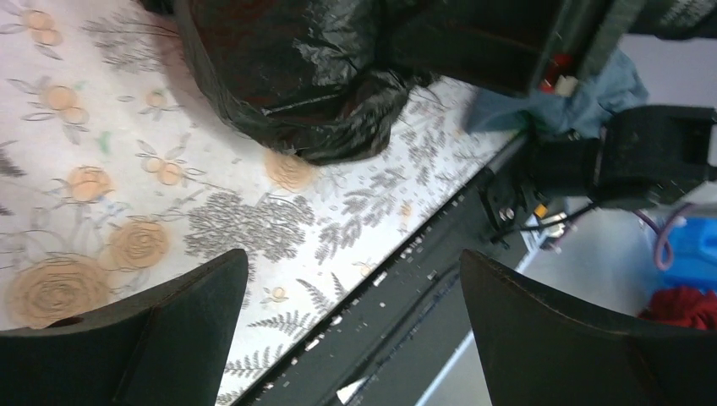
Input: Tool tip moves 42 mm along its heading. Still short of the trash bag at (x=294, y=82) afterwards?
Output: yes
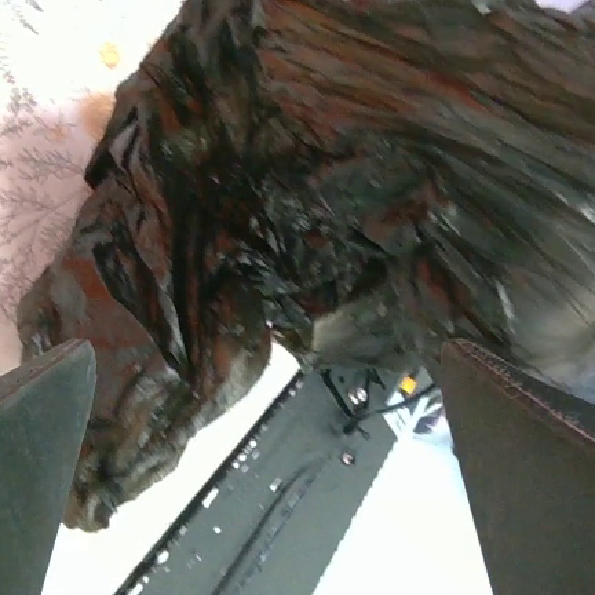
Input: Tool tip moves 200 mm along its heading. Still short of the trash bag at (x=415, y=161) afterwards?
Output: no
